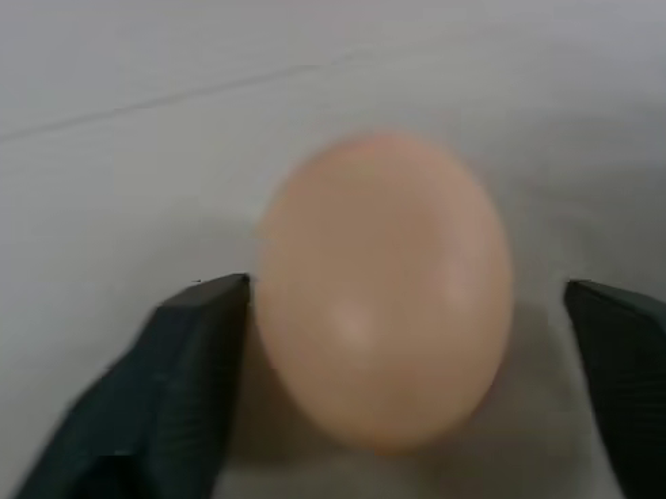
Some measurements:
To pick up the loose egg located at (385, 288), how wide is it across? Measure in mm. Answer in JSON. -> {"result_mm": 39}
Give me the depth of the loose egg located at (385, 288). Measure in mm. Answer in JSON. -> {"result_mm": 71}
